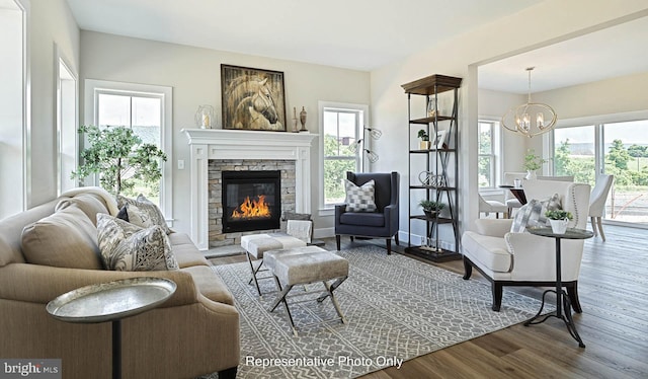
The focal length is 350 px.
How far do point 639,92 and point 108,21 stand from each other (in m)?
8.21

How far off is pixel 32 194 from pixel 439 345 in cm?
289

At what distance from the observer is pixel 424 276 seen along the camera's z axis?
12.1 feet

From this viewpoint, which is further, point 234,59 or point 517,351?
point 234,59

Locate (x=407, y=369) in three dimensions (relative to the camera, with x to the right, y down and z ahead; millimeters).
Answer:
(467, 1004, 1979)

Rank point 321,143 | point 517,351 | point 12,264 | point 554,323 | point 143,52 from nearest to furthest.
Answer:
1. point 12,264
2. point 517,351
3. point 554,323
4. point 143,52
5. point 321,143

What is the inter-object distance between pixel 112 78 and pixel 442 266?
14.9 ft

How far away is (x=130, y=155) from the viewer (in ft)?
14.4

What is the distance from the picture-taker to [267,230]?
209 inches

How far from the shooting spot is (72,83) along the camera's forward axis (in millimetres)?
3957

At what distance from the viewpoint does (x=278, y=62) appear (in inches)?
210

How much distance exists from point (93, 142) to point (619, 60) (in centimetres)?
725

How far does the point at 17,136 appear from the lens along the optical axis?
7.27ft

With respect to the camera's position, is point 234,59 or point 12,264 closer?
point 12,264

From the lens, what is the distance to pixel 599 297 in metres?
3.07

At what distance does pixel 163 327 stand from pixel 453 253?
372 cm

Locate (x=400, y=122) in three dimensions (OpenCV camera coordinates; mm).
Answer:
(1178, -1038, 5457)

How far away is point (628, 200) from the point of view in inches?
260

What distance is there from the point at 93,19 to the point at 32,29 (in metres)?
1.80

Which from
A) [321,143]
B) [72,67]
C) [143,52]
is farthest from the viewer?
[321,143]

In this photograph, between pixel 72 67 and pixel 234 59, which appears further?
pixel 234 59

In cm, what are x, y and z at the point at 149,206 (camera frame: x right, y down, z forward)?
(-161, 15, 326)

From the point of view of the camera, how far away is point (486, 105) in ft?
23.7
